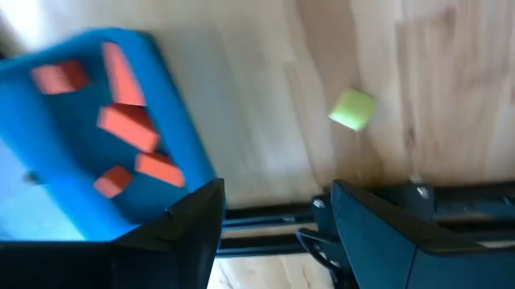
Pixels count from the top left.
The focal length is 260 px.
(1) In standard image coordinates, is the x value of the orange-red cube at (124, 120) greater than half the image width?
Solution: no
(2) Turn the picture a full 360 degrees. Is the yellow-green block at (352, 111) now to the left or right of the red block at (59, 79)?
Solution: right
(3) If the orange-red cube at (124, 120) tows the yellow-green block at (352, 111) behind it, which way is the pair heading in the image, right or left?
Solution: left
